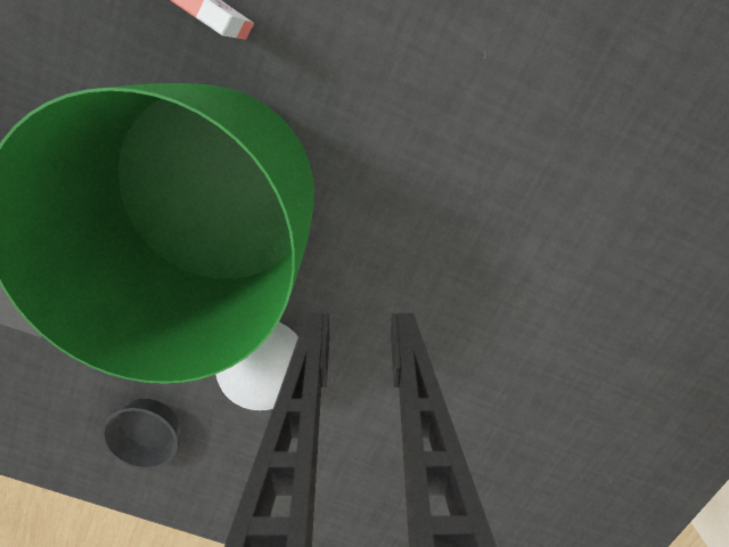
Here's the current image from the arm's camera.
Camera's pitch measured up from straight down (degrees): 22
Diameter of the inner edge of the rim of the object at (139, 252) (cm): 12.4
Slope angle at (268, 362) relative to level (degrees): 38
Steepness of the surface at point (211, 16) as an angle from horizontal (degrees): 1
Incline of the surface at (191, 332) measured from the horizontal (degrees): 89
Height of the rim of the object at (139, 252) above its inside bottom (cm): 11.0
